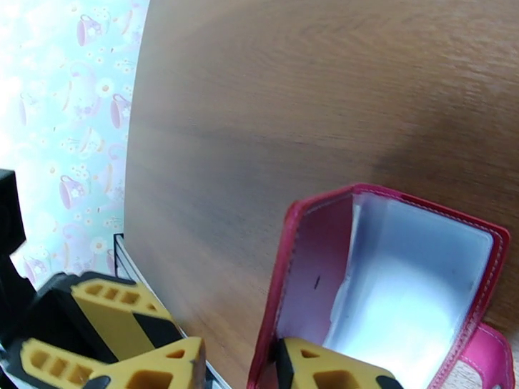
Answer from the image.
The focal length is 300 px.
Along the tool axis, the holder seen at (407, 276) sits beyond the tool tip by 3.5 cm.
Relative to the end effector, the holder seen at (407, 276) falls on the right.
